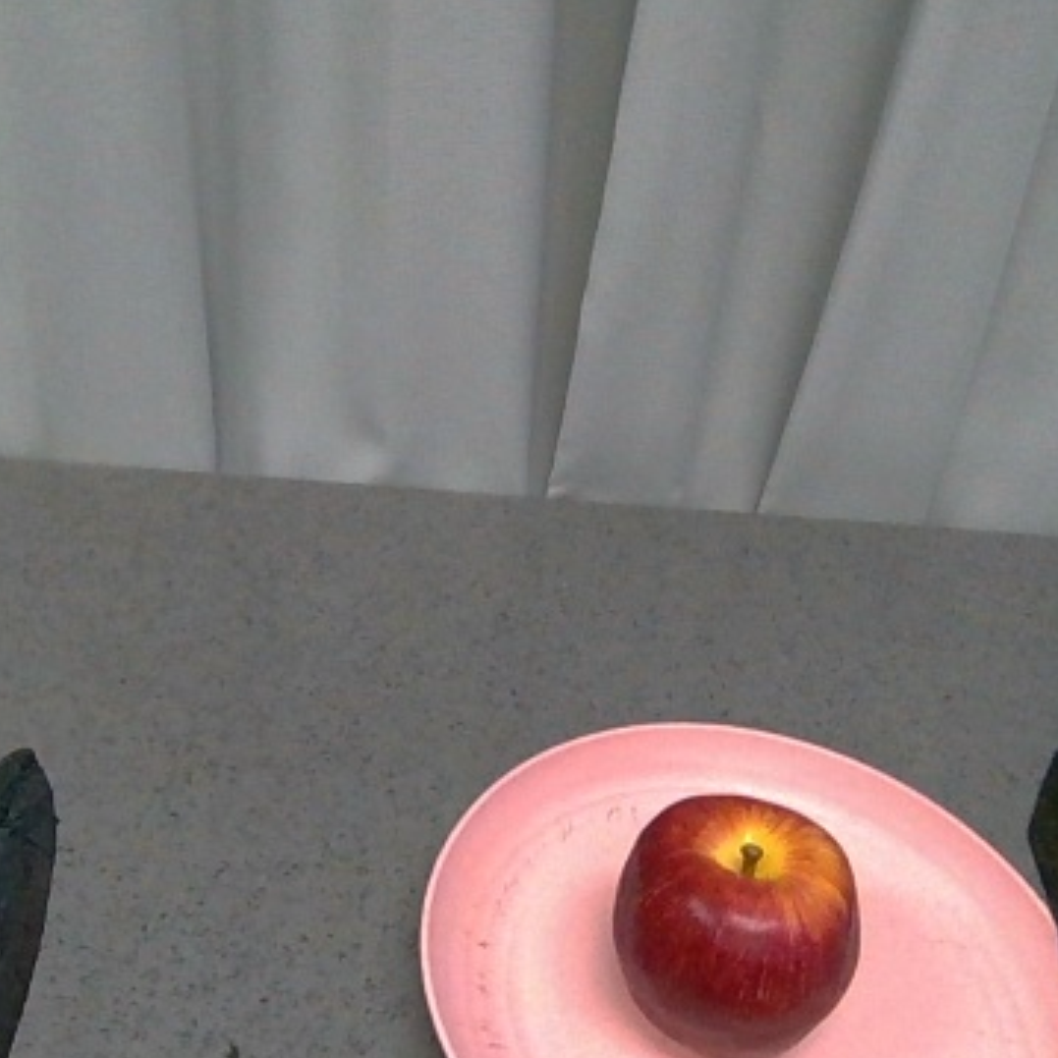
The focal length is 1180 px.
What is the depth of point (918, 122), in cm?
56.1
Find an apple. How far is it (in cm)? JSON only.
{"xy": [735, 897], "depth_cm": 35.7}
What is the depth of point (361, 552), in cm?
64.9
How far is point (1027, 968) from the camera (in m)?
0.410
